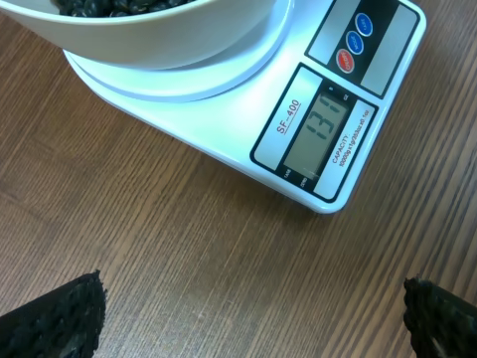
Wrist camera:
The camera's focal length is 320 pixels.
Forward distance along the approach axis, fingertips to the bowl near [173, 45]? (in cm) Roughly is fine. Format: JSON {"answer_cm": 6}
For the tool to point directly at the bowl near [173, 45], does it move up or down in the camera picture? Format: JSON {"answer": "up"}
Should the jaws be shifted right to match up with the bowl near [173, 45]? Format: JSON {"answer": false}
